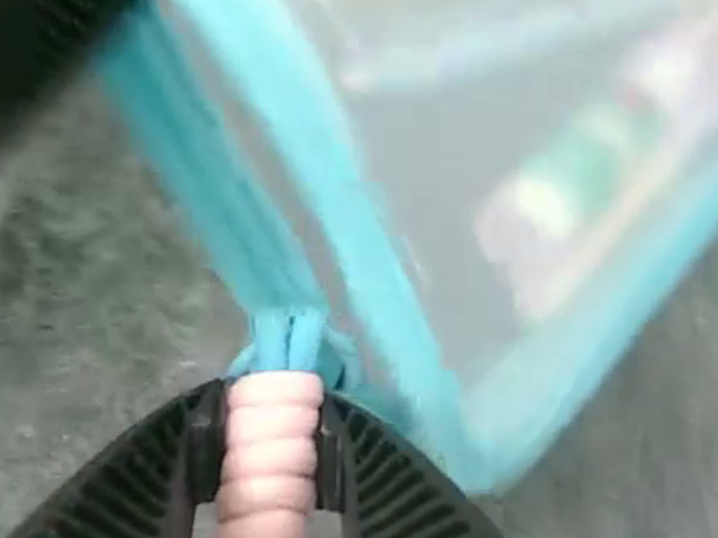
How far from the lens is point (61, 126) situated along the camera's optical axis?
0.213 m

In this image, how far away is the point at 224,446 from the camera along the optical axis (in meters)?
0.119

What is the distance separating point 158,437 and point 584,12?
18.0 cm

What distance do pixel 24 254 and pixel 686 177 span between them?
7.74 inches

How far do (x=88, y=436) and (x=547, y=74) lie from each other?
167 mm

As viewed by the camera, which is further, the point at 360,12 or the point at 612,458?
the point at 612,458

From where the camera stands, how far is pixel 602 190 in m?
0.224

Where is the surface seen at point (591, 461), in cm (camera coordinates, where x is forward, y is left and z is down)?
(24.7, -7.5, 6.2)

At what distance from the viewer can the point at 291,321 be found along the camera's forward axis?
0.132m

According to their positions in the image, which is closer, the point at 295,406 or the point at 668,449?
the point at 295,406

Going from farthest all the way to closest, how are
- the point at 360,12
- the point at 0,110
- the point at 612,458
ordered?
the point at 612,458 > the point at 360,12 > the point at 0,110

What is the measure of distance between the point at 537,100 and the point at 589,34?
0.091 ft

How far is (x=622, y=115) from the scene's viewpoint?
230 millimetres

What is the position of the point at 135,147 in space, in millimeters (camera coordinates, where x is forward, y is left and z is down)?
(217, 65, -35)

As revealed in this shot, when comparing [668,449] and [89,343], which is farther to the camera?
[668,449]

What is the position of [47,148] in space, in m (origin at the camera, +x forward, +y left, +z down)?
(0.212, 0.088, -0.034)

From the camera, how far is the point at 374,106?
0.678 feet

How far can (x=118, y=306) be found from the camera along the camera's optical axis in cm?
21.5

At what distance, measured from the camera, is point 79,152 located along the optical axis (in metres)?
0.214

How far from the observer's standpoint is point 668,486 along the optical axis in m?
0.252

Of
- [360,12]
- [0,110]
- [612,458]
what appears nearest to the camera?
[0,110]

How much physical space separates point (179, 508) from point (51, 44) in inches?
2.83

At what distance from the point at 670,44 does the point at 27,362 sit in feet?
0.697
